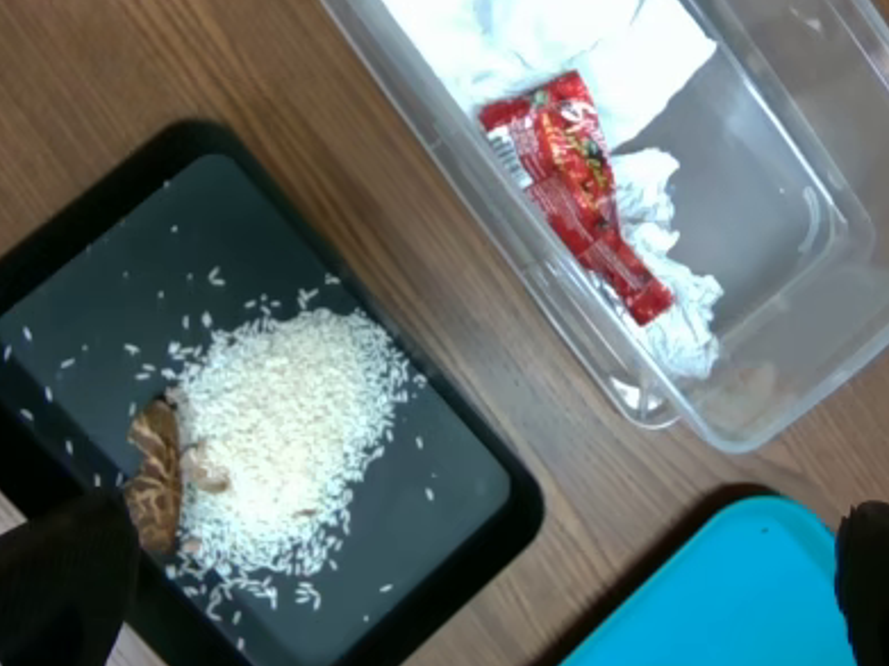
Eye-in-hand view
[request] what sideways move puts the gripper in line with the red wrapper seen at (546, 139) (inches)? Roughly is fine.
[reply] About 1 in right, I think.
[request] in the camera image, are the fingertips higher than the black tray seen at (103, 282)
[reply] No.
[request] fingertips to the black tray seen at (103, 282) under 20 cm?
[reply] no
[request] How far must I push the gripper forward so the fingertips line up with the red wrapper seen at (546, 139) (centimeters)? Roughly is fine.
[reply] Around 30 cm forward.
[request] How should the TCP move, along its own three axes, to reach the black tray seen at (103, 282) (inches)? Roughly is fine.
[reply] It's 8 in left, 4 in down and 10 in forward.
